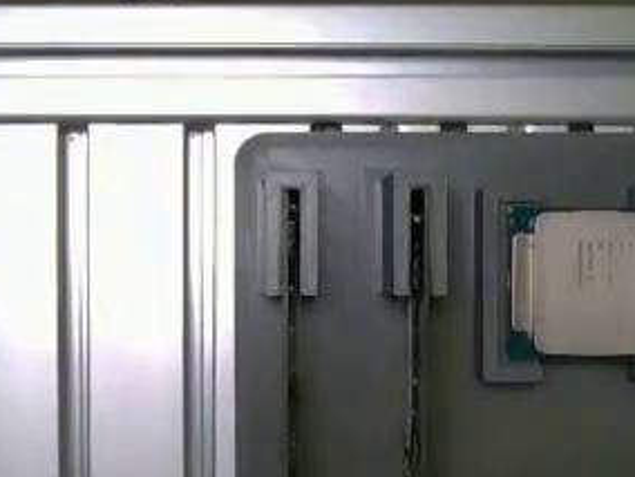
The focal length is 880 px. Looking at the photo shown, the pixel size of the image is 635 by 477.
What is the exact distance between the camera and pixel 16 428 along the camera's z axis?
265mm

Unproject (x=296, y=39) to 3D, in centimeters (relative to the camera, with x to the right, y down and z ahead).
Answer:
(-0.7, -6.1, 27.8)

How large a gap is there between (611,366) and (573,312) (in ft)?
0.086

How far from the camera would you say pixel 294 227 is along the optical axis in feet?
0.811

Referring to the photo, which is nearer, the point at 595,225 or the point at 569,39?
the point at 595,225

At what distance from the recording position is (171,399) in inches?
10.60

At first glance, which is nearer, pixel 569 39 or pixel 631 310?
pixel 631 310

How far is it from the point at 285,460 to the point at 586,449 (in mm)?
94

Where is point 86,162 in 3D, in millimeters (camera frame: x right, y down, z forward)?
(-73, -24, 275)

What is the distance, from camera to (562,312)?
0.258 metres

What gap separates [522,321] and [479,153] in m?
0.052

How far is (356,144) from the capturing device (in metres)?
0.271

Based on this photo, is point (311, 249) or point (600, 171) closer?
point (311, 249)

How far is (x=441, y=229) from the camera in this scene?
0.249 m

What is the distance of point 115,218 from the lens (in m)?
0.272

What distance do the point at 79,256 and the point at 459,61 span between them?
13.4 centimetres

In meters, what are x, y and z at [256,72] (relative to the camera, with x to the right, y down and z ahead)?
(-0.020, -0.051, 0.279)

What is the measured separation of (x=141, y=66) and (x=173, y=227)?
5.1 centimetres

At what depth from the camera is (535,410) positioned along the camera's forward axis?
0.268m

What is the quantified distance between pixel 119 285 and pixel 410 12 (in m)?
0.124

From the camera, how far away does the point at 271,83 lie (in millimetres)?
278
